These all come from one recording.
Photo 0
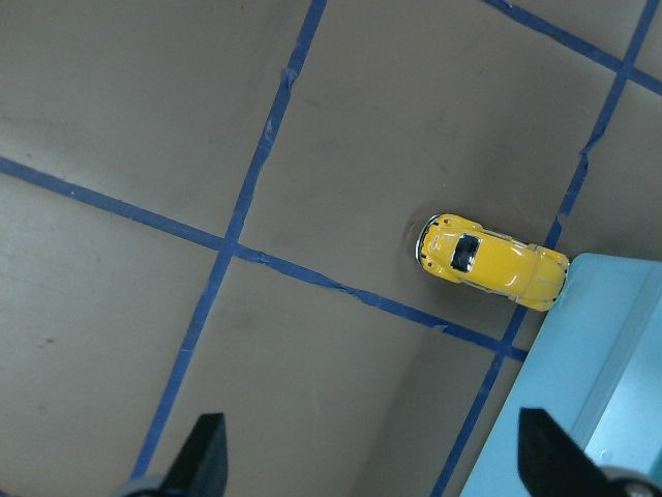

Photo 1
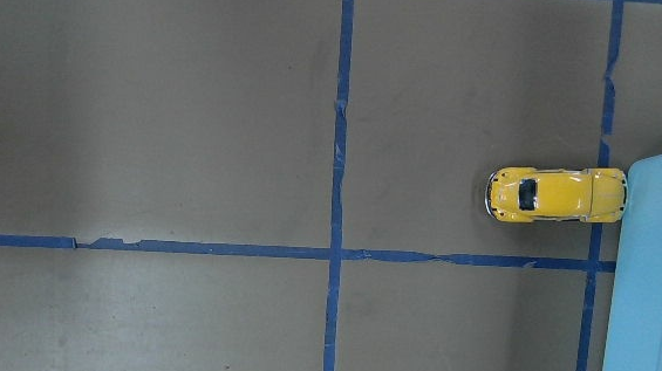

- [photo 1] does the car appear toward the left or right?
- right
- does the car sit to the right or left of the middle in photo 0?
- right
